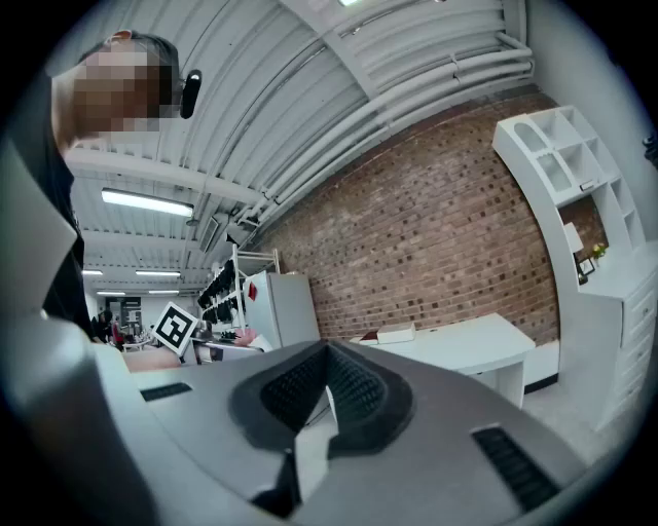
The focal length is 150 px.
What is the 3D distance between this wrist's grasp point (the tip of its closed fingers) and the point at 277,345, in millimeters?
1306

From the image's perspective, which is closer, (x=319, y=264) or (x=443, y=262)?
(x=443, y=262)

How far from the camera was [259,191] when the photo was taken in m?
2.060

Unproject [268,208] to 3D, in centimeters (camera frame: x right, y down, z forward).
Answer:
(-83.8, -74.1, 194.9)

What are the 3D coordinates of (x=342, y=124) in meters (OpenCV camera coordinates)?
(0.106, -1.228, 1.107)

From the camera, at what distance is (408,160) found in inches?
46.67

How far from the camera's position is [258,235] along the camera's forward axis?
2.595m

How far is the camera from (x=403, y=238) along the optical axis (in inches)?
47.39

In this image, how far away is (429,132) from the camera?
1.058 metres

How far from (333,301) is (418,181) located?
1386mm

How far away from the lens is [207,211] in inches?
81.79

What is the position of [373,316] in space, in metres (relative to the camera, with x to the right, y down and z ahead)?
(0.378, 0.480, 1.304)

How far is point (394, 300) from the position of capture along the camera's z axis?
1.214 meters

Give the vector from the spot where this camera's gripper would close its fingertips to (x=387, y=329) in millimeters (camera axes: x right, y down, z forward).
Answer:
(440, 460, 997)

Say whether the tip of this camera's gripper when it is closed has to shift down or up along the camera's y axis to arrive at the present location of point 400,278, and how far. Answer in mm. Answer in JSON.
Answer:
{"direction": "down", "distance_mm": 79}

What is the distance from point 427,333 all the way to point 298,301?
115.2cm

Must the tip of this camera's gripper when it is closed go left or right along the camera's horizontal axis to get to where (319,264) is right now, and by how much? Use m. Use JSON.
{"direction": "left", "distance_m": 0.123}

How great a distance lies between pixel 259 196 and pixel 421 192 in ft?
6.569

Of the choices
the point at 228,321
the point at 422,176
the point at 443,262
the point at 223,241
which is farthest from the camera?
the point at 223,241

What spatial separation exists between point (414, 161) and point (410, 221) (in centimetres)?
57.8

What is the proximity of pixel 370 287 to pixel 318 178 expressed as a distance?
55.92 inches

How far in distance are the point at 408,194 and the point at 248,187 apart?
2.078 metres

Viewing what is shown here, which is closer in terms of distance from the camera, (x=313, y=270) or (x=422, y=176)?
(x=422, y=176)

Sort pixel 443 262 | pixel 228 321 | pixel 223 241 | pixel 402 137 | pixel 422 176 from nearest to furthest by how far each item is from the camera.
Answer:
1. pixel 443 262
2. pixel 422 176
3. pixel 402 137
4. pixel 228 321
5. pixel 223 241

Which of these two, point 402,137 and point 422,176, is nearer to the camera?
point 422,176

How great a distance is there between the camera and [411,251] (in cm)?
115.8

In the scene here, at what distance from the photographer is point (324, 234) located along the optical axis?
170.1 cm
